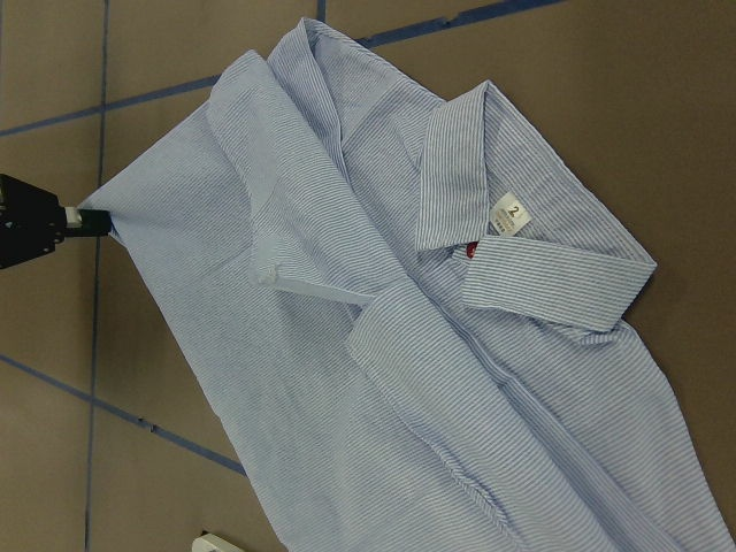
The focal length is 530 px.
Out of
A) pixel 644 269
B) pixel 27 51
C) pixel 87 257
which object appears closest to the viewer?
pixel 644 269

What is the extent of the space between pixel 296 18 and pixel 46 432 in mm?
714

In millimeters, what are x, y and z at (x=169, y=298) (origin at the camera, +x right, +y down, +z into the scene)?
(-203, 25, 541)

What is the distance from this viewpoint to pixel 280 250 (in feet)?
1.39

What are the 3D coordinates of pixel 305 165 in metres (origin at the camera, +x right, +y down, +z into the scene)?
(-0.051, -0.087, 0.422)

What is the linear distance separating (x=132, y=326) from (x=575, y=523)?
0.54 metres

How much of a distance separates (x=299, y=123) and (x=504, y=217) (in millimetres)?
187

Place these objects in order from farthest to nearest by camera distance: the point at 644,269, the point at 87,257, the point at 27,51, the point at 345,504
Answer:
the point at 27,51 → the point at 87,257 → the point at 345,504 → the point at 644,269

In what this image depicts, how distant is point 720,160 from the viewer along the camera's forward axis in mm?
286

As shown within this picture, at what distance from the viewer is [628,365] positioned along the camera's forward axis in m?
0.31

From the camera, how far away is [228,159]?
1.603 feet

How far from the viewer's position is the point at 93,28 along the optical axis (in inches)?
28.32

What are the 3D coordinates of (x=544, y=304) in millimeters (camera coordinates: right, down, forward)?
(109, 19, 330)

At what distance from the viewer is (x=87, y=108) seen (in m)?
0.73

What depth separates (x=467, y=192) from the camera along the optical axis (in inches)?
14.25

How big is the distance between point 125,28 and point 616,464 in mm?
712

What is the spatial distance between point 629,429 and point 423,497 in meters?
0.14

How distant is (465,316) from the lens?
368mm

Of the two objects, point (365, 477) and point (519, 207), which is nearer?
point (519, 207)

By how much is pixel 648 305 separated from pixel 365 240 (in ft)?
0.61

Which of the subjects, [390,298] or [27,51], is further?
[27,51]

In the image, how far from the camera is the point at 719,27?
0.29 m

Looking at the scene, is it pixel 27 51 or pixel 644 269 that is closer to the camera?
pixel 644 269
